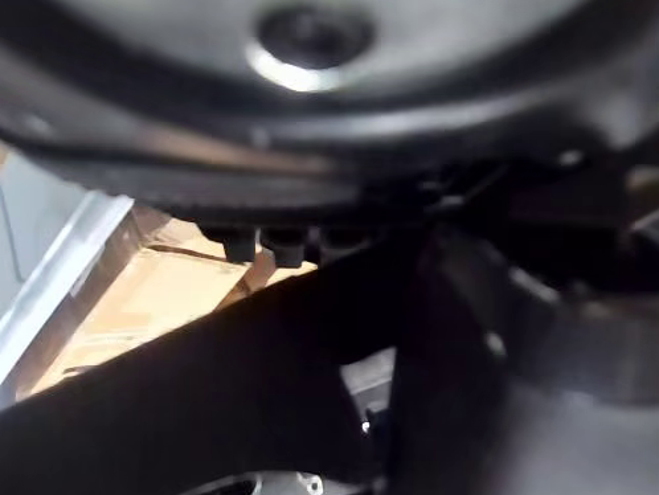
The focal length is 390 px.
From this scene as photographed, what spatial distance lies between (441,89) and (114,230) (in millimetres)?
379

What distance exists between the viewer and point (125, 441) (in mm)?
73

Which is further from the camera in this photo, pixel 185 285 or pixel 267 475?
pixel 185 285

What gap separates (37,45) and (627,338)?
71 mm

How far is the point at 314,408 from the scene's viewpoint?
0.074 metres

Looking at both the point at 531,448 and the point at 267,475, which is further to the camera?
the point at 267,475

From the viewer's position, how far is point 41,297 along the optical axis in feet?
1.188

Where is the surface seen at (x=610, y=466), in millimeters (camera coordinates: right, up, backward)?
(33, -25, -45)

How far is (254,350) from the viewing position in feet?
0.258

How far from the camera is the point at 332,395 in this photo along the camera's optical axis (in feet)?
0.243

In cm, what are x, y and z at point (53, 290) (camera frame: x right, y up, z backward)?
(-25.9, -4.1, -36.1)

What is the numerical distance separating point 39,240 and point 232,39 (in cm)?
40.9

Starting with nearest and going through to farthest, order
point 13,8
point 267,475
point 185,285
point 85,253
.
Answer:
point 13,8
point 267,475
point 85,253
point 185,285

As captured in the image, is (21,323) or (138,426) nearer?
(138,426)

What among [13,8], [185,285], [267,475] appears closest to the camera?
[13,8]

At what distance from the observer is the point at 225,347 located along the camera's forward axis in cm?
7.9

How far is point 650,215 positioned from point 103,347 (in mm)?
497

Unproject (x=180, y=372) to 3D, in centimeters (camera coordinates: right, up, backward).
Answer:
(-3.0, -2.6, -7.7)

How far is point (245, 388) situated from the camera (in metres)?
0.077

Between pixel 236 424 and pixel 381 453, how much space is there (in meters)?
0.029

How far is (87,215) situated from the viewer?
0.323 metres

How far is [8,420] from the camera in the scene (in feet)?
0.247

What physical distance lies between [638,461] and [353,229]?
5.2cm
